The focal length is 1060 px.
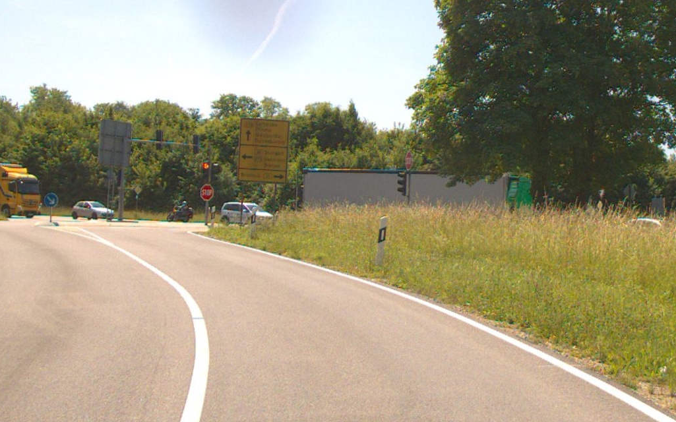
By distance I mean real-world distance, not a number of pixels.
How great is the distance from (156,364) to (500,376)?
9.98ft

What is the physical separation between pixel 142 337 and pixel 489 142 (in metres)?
26.9

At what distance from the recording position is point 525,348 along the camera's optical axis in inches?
400

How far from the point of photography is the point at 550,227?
77.6 feet

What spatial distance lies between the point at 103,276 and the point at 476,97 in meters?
21.9

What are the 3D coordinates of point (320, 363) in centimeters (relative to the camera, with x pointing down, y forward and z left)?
(127, 944, 15)

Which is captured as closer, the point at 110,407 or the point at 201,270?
the point at 110,407

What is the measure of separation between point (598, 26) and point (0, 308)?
28.8 metres

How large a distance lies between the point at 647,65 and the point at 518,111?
571cm

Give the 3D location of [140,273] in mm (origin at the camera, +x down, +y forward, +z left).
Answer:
(1042, 19150, 3439)

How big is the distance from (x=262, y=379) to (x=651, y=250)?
10.2m

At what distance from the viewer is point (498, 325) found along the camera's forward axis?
12109 millimetres

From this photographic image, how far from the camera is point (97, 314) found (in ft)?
43.3

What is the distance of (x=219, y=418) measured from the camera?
23.7ft

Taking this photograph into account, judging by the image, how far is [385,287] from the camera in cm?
1660

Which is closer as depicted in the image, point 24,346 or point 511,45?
point 24,346

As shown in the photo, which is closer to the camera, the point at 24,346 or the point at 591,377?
the point at 591,377

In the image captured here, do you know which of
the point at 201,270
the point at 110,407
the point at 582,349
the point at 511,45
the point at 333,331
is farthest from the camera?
the point at 511,45

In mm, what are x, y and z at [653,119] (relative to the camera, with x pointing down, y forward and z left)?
(-3403, 40580, -12295)

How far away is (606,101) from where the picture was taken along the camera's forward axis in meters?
39.2

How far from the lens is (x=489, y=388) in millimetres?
8191

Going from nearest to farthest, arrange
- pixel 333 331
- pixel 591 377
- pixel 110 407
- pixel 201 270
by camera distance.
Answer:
1. pixel 110 407
2. pixel 591 377
3. pixel 333 331
4. pixel 201 270

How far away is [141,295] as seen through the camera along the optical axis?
15342 millimetres
